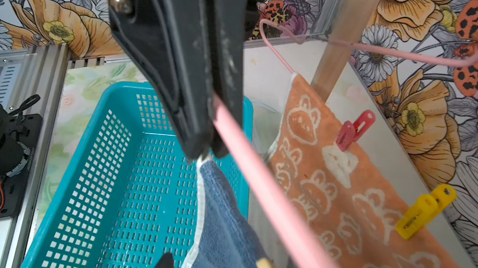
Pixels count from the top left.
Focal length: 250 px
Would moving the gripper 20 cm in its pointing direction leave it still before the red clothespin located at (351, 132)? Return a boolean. false
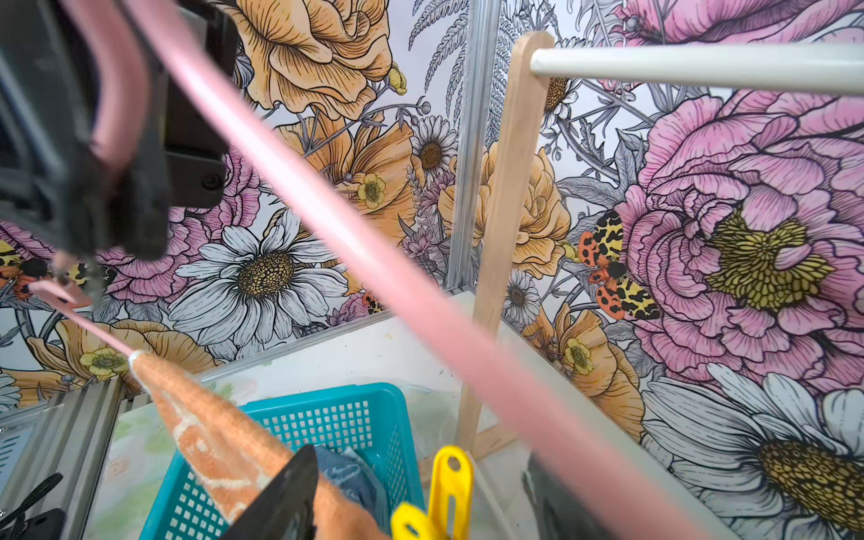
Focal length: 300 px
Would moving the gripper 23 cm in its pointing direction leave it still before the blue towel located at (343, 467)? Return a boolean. false
